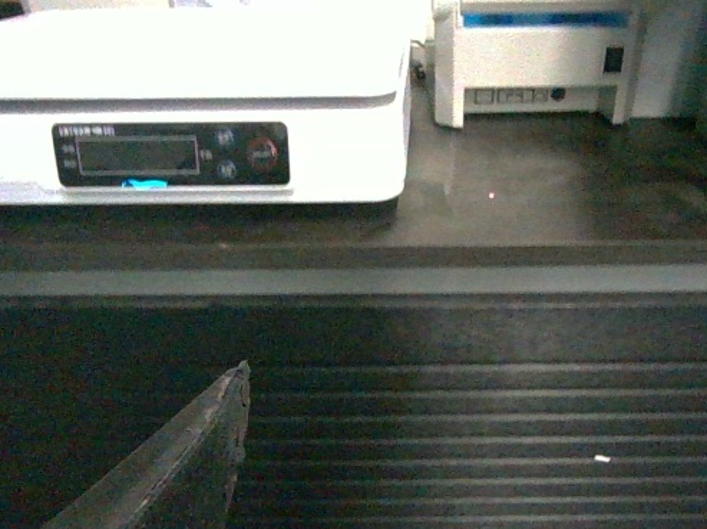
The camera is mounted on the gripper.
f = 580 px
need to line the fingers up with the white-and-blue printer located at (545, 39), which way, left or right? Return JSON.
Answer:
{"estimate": "right"}
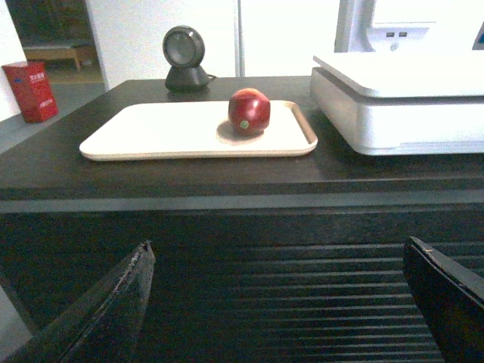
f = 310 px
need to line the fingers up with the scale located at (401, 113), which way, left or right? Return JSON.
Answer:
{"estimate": "right"}
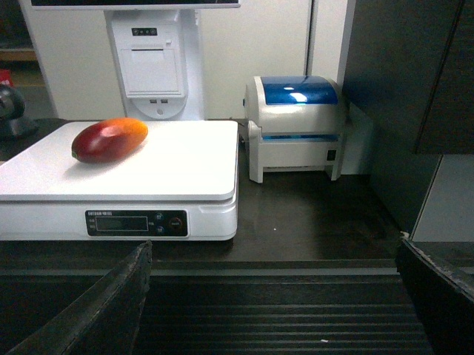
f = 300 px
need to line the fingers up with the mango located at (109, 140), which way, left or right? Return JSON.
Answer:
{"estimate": "left"}
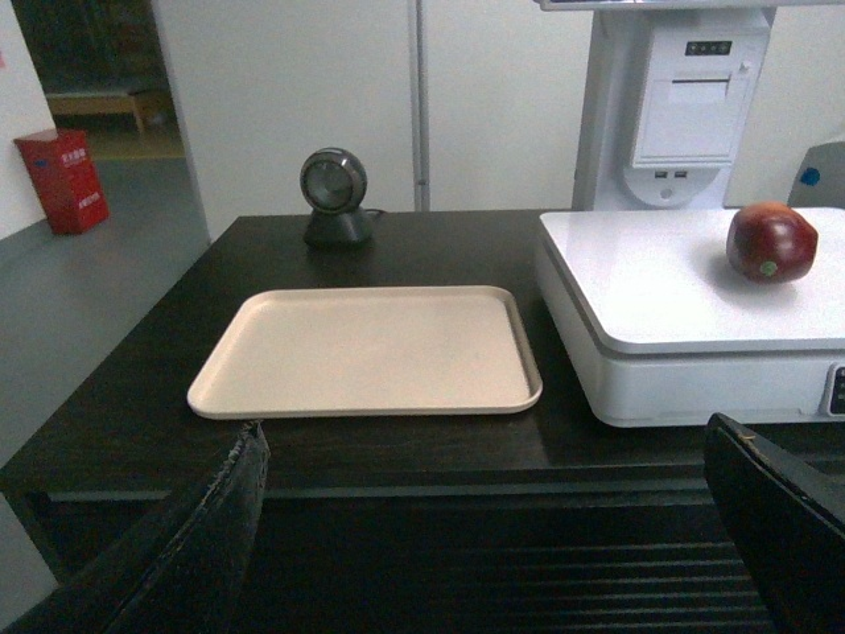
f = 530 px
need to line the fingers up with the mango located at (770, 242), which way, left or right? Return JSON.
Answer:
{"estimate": "right"}
